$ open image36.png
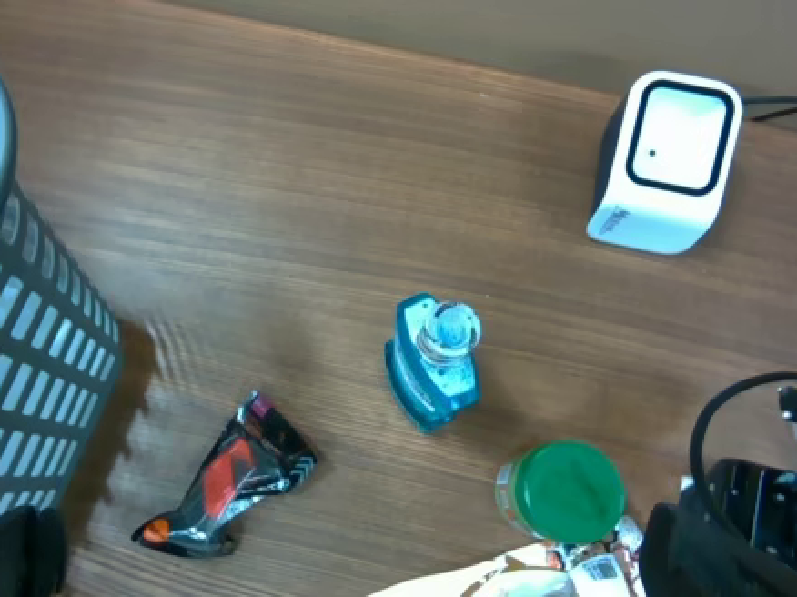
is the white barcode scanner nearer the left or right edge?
Right.
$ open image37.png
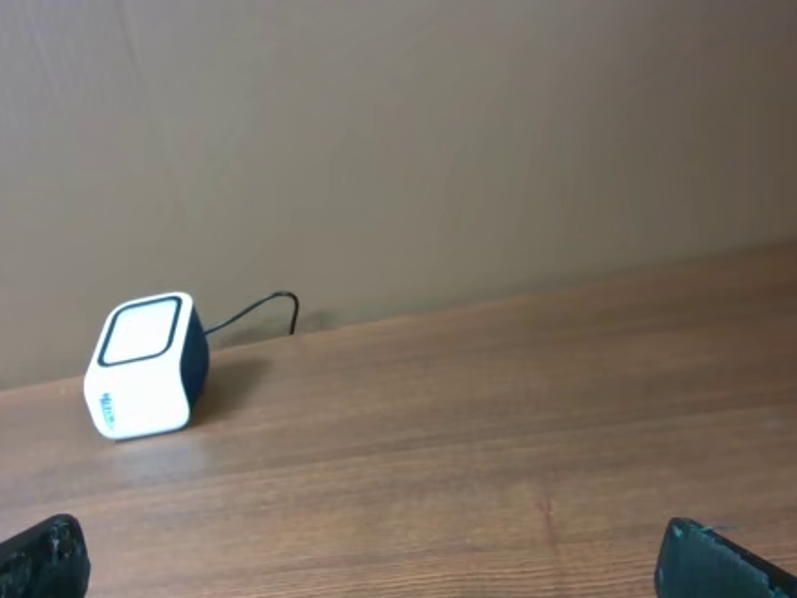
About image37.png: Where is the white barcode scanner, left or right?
Left.
